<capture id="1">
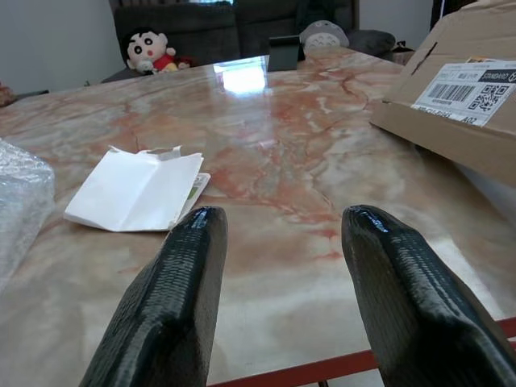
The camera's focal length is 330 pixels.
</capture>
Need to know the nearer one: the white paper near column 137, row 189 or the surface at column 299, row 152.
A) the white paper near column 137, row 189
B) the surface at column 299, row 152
A)
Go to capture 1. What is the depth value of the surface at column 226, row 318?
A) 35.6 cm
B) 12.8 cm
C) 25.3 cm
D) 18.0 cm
D)
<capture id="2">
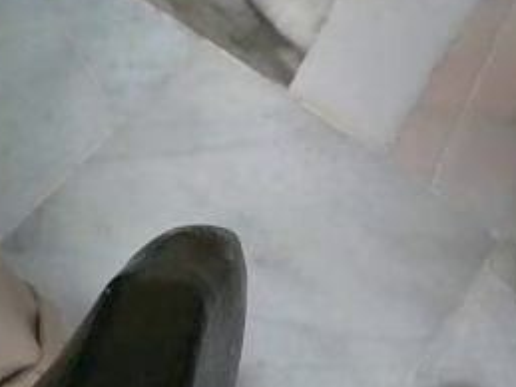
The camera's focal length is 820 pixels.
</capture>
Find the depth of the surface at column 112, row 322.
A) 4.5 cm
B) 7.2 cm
B)
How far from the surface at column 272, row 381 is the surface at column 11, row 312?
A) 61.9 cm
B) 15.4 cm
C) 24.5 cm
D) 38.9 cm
C)
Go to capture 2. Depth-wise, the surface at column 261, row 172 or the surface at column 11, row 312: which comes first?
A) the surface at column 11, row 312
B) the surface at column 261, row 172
A)
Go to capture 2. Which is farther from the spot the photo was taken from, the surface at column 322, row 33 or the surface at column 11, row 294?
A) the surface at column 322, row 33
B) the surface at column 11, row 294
A)
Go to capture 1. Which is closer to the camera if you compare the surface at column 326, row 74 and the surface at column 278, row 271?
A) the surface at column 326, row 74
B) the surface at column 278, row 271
B)
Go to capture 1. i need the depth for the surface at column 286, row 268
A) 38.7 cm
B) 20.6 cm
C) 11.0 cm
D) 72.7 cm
B)
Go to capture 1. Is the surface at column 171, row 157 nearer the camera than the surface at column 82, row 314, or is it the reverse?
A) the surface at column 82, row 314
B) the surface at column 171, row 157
A)
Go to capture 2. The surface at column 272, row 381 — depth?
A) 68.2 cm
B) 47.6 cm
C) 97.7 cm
A)
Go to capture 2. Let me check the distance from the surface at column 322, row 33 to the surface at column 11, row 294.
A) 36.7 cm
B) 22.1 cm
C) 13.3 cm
A)
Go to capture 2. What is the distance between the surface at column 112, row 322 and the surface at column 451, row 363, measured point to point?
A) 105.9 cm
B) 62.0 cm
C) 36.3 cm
B)
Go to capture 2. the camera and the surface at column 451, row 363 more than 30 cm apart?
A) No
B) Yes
B)
